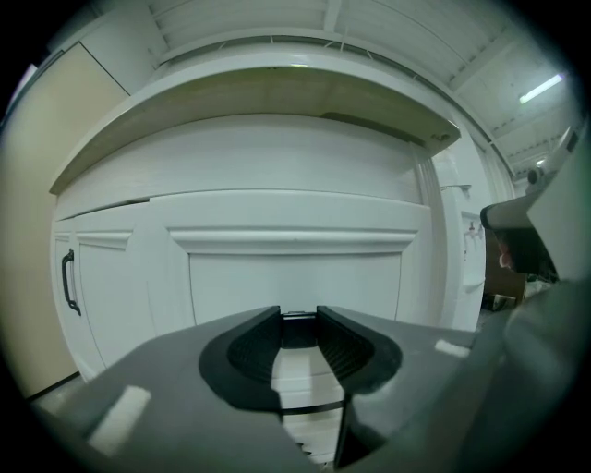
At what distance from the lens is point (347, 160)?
0.127m

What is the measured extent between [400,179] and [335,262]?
0.124 meters

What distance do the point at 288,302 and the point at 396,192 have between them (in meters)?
0.161

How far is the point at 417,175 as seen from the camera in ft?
0.453

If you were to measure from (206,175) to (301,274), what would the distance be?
0.129 metres

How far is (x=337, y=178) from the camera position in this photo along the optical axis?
0.411 ft

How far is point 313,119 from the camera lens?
0.125 metres

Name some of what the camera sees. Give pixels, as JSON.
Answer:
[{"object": "black handle", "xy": [66, 282]}]

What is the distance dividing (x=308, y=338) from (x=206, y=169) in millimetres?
175

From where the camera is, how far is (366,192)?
12.8cm

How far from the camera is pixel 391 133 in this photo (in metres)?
0.132

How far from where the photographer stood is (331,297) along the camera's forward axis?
4.71 inches

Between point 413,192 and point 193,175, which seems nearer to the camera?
point 193,175

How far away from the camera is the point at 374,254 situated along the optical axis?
129 mm

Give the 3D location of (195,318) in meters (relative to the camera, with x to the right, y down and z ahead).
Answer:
(-0.110, 0.089, 0.119)

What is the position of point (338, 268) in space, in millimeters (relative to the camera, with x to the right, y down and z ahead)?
(38, 29, 123)

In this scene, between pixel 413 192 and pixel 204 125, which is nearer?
pixel 204 125
